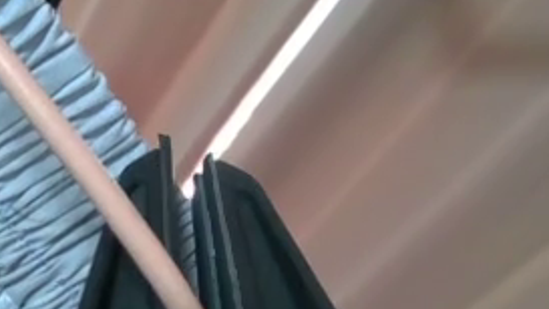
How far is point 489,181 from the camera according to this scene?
0.527 metres

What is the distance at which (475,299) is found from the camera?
0.562 meters

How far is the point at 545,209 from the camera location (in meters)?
0.515

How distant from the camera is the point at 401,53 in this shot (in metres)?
0.525

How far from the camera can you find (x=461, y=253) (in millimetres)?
555

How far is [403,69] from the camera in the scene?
52.9 centimetres

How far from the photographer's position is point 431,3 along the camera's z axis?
1.651ft

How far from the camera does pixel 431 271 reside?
0.572 m
